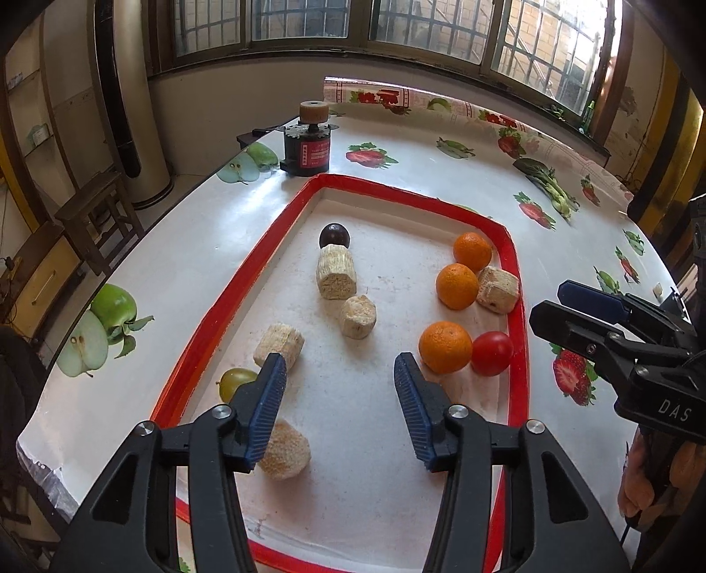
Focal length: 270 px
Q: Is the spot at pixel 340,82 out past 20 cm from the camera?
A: Yep.
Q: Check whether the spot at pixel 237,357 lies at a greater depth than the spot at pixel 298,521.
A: Yep.
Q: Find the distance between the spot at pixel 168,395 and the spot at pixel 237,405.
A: 7.6 cm.
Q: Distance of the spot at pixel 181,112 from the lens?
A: 128.7 cm.
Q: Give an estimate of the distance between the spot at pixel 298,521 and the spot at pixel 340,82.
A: 59.5 cm.
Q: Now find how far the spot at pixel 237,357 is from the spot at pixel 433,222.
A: 22.0 cm.
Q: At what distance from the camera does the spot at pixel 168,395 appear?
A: 12.1 cm.
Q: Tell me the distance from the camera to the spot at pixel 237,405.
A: 8.0 cm.
